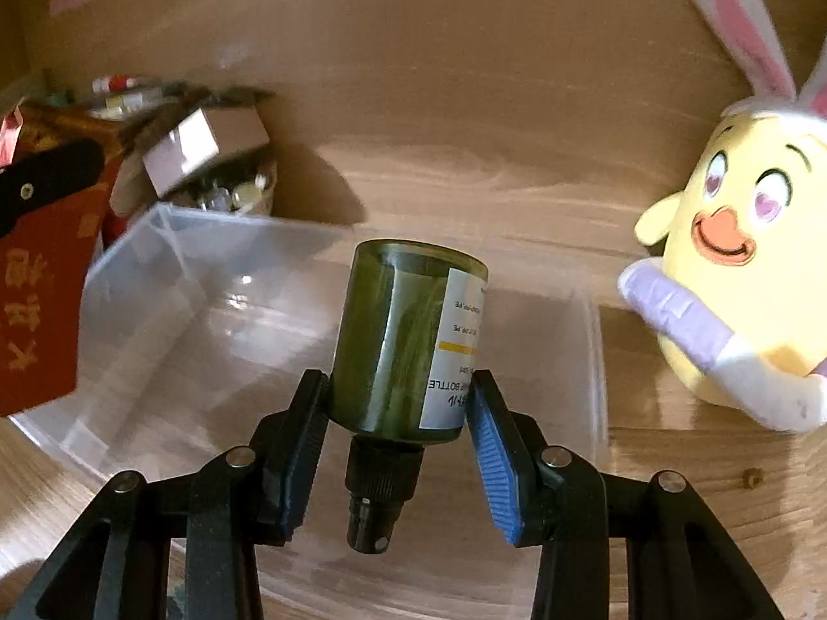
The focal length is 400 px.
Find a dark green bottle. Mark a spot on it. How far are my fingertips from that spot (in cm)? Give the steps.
Where the fingertips would meet: at (397, 392), depth ≈ 12.9 cm
Dark green bottle: at (413, 308), depth ≈ 9.8 cm
Ahead = object depth − fingertip depth = 9.8 − 12.9 = -3.1 cm
Right of the fingertips ≈ 0.4 cm
Down from the fingertips ≈ -3.0 cm
Total distance = √(ahead² + right² + down²) = √((-3.1)² + 0.4² + (-3.0)²) = 4.3 cm
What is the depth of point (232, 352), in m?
0.234
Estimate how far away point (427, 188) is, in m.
0.299
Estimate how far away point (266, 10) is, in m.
0.226
